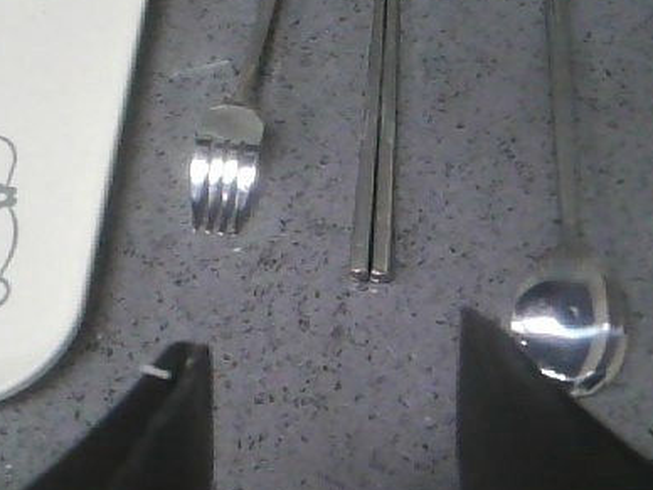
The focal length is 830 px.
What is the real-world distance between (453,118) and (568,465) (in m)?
0.25

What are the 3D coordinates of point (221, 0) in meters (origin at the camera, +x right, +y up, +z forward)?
(-0.045, 0.105, 0.350)

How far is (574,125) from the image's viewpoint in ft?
1.04

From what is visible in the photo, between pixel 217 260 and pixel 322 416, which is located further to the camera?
pixel 217 260

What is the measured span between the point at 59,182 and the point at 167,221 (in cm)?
4.4

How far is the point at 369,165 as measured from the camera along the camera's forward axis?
30.9 centimetres

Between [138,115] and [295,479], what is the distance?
0.494 ft

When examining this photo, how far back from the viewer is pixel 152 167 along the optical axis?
309mm

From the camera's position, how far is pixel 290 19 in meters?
0.34

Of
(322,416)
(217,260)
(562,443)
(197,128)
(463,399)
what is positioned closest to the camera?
(562,443)

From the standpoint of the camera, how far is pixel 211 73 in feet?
1.08

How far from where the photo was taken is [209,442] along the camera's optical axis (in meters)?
0.11

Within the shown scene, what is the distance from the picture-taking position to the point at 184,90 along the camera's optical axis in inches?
12.85

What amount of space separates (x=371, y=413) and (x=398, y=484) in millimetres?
22

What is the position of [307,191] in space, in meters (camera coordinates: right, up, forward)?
(-0.007, 0.020, 0.304)

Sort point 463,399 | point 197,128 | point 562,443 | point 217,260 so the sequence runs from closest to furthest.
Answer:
point 562,443
point 463,399
point 217,260
point 197,128

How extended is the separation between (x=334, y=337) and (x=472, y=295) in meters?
0.05

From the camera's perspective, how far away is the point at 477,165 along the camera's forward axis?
309 millimetres

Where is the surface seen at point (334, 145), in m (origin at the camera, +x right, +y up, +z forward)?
(0.003, 0.038, 0.314)

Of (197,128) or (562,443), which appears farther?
(197,128)

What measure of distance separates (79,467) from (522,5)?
1.023ft

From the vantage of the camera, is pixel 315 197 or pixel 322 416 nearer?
pixel 322 416

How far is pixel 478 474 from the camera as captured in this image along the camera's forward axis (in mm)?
107
